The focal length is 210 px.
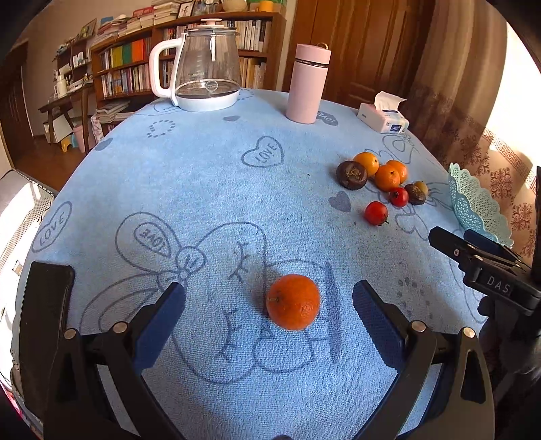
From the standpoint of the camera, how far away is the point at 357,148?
13.33 inches

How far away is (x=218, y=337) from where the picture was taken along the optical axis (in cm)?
12.8

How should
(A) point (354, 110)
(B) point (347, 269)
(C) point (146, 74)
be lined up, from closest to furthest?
(B) point (347, 269) → (A) point (354, 110) → (C) point (146, 74)

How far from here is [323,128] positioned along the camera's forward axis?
1.222ft

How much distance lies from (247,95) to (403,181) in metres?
0.405

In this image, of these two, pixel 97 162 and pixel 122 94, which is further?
pixel 122 94

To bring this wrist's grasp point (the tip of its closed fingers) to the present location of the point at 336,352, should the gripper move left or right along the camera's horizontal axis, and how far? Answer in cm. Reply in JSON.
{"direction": "right", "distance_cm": 5.2}

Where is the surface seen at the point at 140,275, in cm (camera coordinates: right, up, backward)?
(-10.7, -4.3, -14.6)

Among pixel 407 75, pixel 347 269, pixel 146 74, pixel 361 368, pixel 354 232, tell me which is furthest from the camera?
pixel 146 74

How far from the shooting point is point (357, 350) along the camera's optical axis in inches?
5.13

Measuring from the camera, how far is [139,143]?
0.260 metres

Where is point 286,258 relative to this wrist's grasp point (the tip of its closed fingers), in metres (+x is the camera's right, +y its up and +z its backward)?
(0.016, 0.003, -0.052)

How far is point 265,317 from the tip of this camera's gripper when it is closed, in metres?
0.038

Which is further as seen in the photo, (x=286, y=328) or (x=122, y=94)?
(x=122, y=94)

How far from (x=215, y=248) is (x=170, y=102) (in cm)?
41.0

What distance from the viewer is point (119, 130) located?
0.276 m

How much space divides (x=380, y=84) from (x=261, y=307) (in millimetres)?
1454

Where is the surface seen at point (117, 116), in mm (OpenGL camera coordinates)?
(-1304, 925, -1265)

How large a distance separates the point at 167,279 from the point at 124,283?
0.133ft

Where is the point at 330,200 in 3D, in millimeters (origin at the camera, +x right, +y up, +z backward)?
(74, 27, -241)

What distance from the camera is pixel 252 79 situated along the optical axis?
1008 mm

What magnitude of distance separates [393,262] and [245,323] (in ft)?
0.538

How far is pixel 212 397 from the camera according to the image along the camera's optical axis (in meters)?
0.098

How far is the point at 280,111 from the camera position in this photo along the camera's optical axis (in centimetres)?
40.4

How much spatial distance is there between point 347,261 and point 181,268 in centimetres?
15.1

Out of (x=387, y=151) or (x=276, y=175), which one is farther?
(x=387, y=151)

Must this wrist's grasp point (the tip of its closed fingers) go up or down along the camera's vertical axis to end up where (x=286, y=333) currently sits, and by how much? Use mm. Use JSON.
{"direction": "down", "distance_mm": 46}
